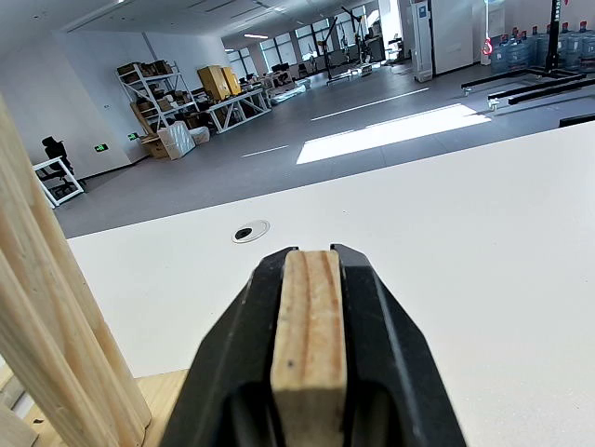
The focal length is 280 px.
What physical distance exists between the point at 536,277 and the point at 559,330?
0.051m

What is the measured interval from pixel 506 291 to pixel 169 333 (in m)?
0.308

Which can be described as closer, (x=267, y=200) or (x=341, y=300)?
(x=341, y=300)

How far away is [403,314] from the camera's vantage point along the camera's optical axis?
0.066m

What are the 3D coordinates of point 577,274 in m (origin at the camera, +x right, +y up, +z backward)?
(0.202, -0.028, -0.211)

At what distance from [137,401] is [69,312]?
79 millimetres

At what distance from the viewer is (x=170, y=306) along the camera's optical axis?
32.8cm

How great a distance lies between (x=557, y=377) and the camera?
0.525 ft

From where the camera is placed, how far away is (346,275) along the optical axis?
0.074 meters

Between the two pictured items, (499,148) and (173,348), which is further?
(499,148)

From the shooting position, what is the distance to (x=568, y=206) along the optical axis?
27.4 centimetres

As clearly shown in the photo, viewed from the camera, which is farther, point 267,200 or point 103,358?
point 267,200

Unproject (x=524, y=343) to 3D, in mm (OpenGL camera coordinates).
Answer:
(139, -68, -182)

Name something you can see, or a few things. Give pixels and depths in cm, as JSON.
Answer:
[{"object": "short crossbar", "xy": [310, 334], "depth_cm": 6.4}]

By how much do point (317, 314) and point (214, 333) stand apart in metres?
0.025

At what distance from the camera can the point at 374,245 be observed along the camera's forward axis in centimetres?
31.1

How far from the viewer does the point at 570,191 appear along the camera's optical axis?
0.955 ft

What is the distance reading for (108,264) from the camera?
1.558 ft
